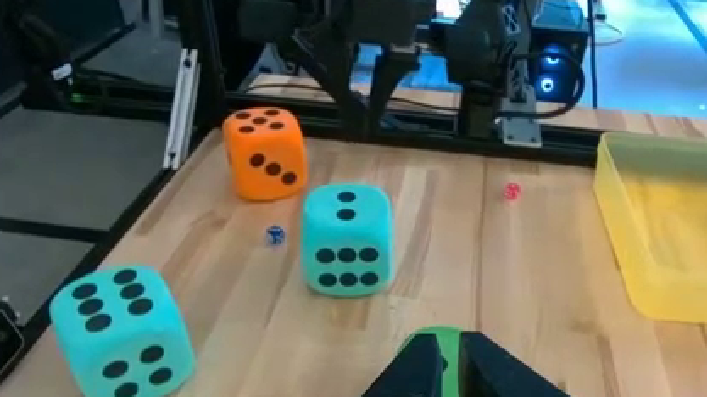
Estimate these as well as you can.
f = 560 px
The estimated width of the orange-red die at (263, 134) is 7.9 centimeters.
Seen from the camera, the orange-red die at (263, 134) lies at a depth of 58.7 centimeters.
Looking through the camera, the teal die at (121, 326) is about 38.0 centimeters away.
